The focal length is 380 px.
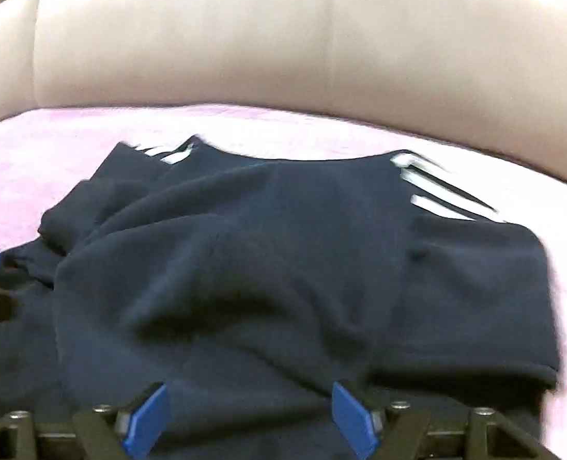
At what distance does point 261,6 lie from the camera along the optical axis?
1.823 ft

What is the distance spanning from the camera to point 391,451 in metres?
0.066

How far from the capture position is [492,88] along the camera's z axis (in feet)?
1.628

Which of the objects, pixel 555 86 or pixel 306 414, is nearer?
pixel 306 414

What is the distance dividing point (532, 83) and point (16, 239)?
29.18 inches

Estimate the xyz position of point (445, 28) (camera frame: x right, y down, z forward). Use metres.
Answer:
(0.240, -0.310, 0.481)

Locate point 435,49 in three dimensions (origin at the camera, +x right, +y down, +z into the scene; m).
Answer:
(0.227, -0.279, 0.501)

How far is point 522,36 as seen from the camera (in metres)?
0.446

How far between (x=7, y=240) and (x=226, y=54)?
17.91 inches

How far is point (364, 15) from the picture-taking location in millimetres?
513

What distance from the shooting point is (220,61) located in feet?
2.057

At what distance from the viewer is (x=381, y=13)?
503 millimetres

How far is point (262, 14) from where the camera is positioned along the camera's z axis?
561 millimetres

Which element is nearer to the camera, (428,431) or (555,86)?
(428,431)

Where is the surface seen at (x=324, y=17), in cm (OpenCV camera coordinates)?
(6.7, -33.5, 53.4)

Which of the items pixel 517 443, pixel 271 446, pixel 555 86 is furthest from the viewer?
pixel 555 86

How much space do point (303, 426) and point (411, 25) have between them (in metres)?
0.548

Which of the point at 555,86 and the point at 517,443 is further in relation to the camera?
the point at 555,86

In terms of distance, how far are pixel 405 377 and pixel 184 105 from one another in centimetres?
64.8

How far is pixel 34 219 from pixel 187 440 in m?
0.374

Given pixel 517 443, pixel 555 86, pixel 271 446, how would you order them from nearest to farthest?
pixel 517 443 < pixel 271 446 < pixel 555 86

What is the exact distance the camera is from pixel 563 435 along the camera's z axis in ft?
0.603

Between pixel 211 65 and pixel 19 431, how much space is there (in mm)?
672
